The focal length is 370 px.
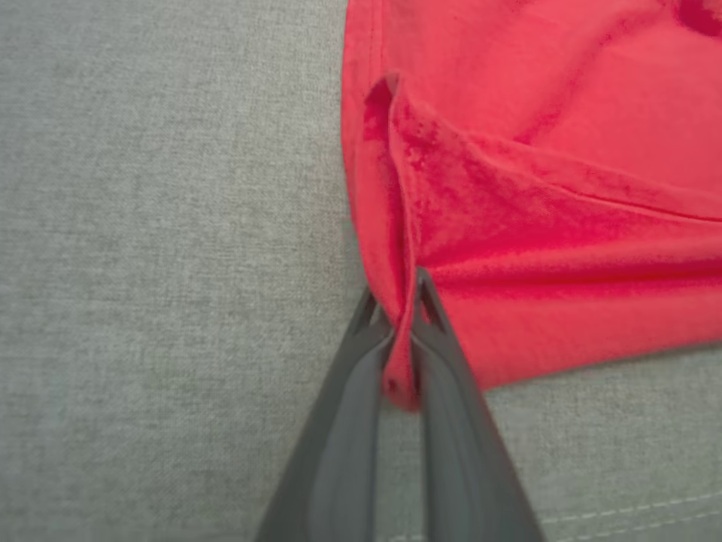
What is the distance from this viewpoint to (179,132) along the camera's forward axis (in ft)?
0.410

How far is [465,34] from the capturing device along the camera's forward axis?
0.161 m

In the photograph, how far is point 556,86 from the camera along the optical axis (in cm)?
15.6

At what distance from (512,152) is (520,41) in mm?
76

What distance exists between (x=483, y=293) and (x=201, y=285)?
8.6 centimetres

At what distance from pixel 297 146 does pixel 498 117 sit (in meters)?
0.084

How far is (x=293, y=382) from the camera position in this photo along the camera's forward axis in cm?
10.0

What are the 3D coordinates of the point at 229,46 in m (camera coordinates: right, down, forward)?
(-0.053, -0.091, 0.147)

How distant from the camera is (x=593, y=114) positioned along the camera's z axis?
0.509ft

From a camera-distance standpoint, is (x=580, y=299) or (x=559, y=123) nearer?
(x=580, y=299)

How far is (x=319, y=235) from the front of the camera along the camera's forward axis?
11.5cm

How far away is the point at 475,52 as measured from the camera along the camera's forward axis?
0.522 ft

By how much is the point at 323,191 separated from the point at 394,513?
94mm

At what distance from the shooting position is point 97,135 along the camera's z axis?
12.2 centimetres

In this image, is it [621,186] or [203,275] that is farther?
[621,186]

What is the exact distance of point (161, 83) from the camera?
13.4cm

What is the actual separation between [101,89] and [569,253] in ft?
0.574

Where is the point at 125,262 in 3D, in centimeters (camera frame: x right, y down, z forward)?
(-6.6, -0.3, 10.6)

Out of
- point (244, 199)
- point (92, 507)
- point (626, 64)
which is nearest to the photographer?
point (92, 507)

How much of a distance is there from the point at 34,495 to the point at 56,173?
88 millimetres

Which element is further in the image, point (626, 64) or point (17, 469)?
point (626, 64)

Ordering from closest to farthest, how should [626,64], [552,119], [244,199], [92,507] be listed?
[92,507] → [244,199] → [552,119] → [626,64]

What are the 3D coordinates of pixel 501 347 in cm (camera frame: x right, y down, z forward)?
(4.3, 2.3, 10.9)
